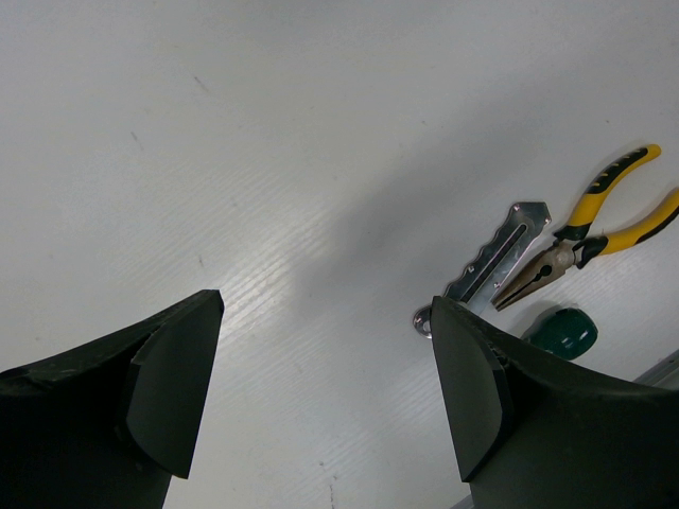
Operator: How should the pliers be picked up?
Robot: Grasp them by one of the padded handles or near the pivot, keeping clear of the other items beside the jaws.
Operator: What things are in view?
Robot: Pliers, a metal tool, a rounded green object, gripper fingers
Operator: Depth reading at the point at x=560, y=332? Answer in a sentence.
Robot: Seen from the camera, the point at x=560, y=332 lies at a depth of 293 mm.
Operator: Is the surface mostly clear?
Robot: Yes, mostly empty
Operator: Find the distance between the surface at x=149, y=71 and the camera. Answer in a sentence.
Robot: From the lens, the surface at x=149, y=71 is about 309 mm away.
